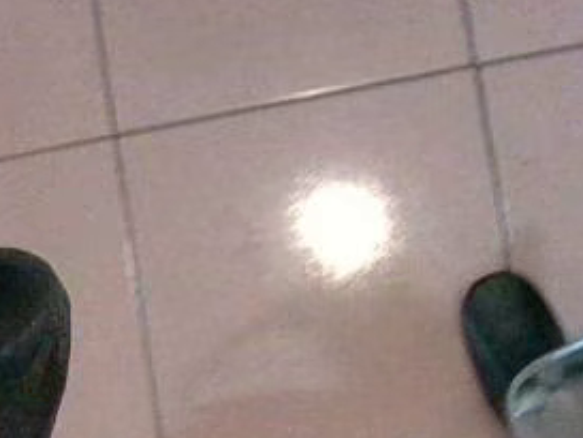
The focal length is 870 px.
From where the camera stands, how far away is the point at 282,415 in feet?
2.253

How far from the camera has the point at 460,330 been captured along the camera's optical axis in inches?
25.92

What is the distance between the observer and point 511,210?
2.137ft

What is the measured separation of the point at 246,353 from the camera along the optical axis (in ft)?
2.274

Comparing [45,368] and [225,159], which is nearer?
[45,368]

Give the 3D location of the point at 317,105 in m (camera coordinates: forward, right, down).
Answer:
(0.683, 0.021, -0.088)

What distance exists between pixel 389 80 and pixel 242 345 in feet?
0.780

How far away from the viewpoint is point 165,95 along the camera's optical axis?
0.708 m

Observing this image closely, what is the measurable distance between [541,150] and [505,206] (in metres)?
0.049

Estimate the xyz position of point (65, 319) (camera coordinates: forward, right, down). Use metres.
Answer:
(0.101, -0.026, 0.012)

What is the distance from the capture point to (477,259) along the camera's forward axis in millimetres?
657

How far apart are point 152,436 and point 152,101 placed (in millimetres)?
274

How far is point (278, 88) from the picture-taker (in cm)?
68.9

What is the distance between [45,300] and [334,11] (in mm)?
613

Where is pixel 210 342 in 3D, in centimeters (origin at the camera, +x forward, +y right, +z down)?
(69.9, -6.5, 10.0)

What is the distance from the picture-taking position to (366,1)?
0.674 meters

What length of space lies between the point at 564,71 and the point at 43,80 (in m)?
0.417

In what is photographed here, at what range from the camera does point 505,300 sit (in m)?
0.637

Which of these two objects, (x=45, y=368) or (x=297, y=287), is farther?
(x=297, y=287)

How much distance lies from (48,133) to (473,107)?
0.347 metres
